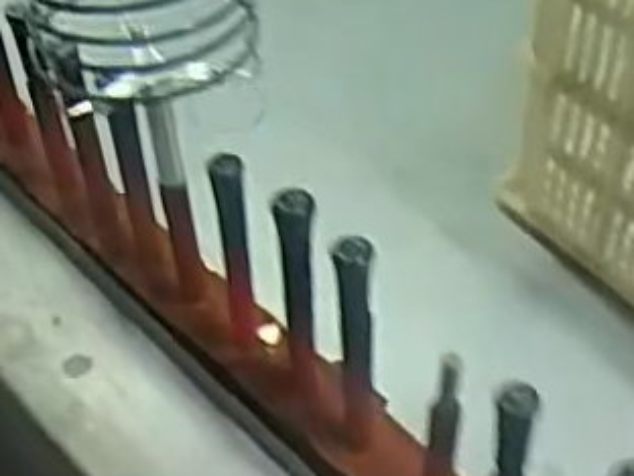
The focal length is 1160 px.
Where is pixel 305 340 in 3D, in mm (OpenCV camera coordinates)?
(-6, 58, 653)

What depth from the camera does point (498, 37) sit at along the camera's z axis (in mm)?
1655

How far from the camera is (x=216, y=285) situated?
739 mm

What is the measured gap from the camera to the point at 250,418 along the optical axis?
0.684 m

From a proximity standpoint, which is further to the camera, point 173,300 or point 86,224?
point 86,224

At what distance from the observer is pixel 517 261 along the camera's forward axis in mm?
817

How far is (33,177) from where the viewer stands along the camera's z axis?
843 millimetres

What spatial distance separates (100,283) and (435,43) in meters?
1.028

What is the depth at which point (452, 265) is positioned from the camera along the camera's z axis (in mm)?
857

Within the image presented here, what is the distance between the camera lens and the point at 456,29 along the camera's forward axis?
5.487 feet

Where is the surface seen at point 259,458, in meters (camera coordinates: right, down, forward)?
(-0.033, 0.128, 0.669)

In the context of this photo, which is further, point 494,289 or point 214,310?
point 494,289

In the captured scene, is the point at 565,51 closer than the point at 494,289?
Yes

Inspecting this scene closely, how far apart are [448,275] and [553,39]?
20.2 cm

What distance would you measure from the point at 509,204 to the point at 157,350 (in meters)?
0.280

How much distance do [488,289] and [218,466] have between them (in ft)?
0.817

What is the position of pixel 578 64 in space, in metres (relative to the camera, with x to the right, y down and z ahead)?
(0.160, -0.106, 0.716)

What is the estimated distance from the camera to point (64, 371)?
2.412ft

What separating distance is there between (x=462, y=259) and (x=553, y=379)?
0.411ft

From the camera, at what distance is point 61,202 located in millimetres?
837

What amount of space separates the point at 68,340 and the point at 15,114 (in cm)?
19.8
